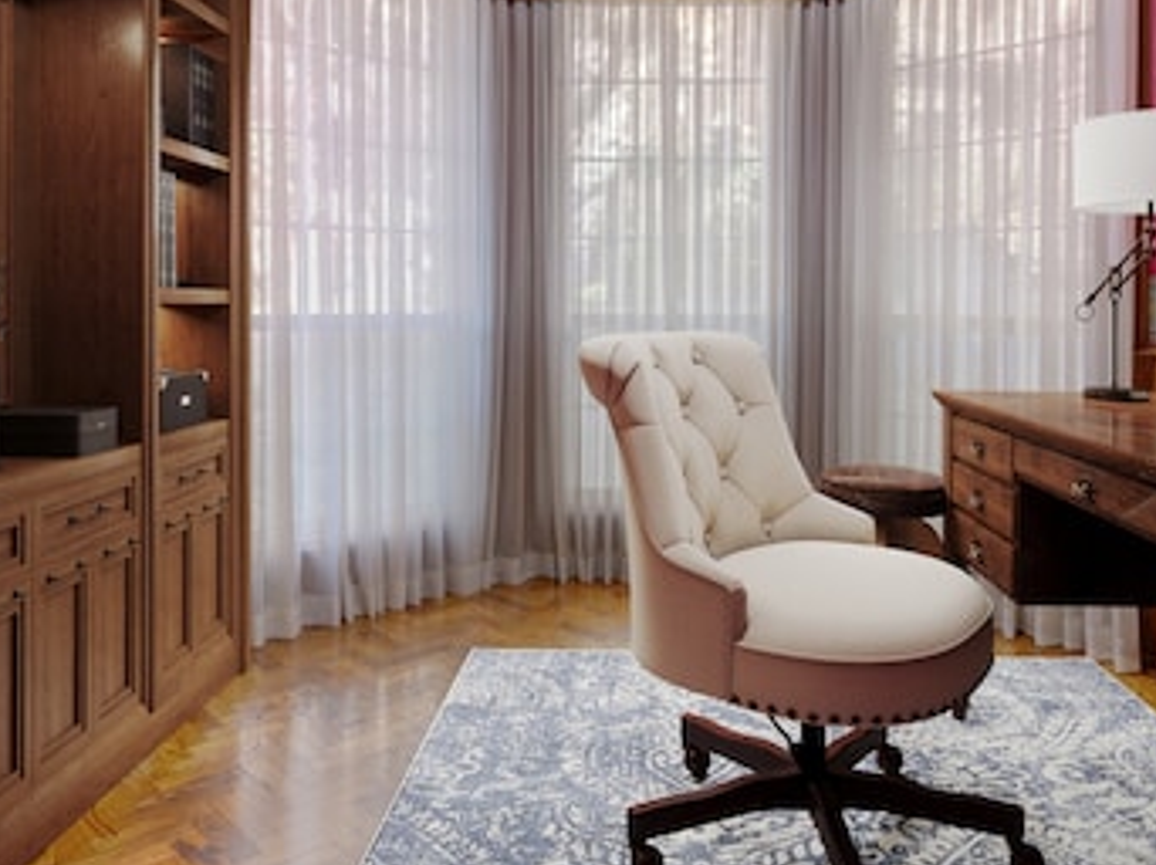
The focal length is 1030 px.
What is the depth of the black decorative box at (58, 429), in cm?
234.0
